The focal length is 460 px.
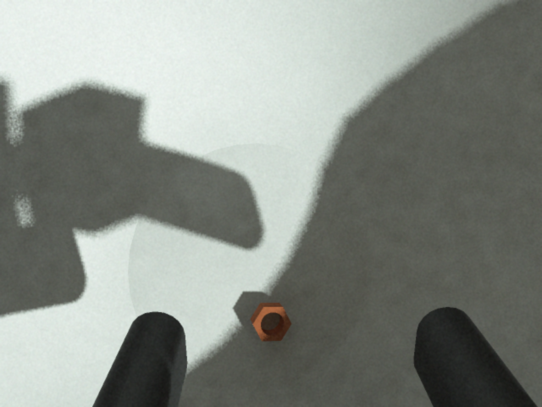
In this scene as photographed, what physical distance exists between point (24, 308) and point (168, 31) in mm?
74

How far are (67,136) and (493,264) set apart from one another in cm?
11.7

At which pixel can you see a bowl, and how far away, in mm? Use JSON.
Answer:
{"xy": [267, 192], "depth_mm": 132}

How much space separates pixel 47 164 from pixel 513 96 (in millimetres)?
114

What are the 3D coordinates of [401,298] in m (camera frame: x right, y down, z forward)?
(0.040, 0.029, 0.139)

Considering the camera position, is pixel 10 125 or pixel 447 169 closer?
pixel 10 125

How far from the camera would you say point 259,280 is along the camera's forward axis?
133 millimetres

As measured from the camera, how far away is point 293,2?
0.360 feet

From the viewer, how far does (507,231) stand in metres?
0.126

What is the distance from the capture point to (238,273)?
0.430 ft

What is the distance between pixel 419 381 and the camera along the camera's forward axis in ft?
0.439

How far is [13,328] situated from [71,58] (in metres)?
0.064

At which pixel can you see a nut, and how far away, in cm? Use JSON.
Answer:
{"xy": [279, 329], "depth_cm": 13.1}

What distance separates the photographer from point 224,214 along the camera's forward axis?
0.425 feet

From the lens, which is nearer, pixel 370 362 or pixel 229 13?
pixel 229 13

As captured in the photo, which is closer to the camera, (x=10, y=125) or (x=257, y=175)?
(x=10, y=125)

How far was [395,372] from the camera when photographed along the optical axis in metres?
0.137

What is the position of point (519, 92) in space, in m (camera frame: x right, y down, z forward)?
(0.060, -0.027, 0.112)

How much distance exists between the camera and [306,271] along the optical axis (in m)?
0.135
